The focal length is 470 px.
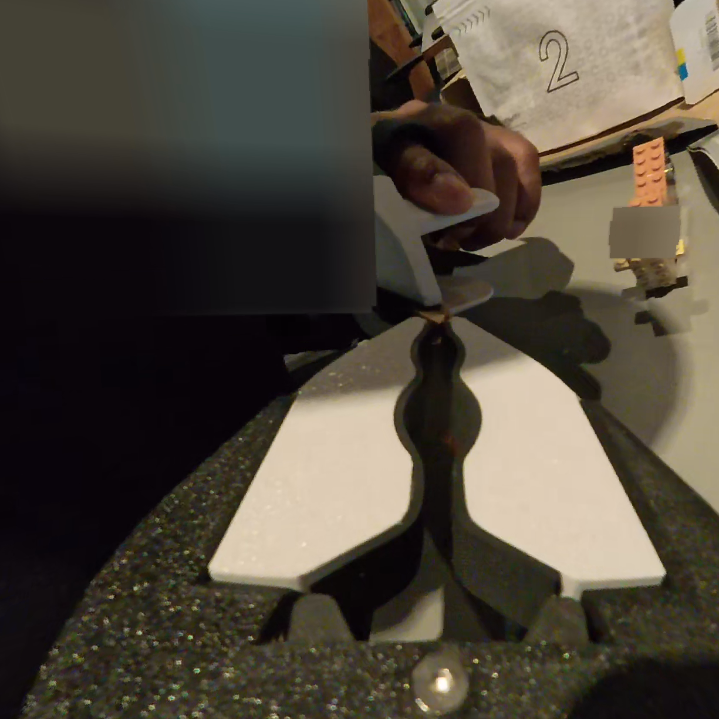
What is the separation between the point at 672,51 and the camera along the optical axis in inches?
11.74

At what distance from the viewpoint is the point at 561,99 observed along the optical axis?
35.6cm

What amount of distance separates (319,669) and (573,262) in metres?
0.284

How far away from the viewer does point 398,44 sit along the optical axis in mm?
2633

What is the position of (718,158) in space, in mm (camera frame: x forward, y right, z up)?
(207, 179, 101)

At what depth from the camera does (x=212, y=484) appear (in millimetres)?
82

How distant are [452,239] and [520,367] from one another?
0.475 feet

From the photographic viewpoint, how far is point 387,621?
0.673 feet

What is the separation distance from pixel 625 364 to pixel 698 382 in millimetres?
34

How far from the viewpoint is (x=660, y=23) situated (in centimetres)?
29.2

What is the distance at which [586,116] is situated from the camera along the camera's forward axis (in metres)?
0.350

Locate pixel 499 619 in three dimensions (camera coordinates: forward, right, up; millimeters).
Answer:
(172, 54, -98)

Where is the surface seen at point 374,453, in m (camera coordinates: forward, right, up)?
(0.084, 0.003, -0.016)

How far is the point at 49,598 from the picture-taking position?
183 millimetres

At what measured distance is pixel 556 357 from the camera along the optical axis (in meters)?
0.238
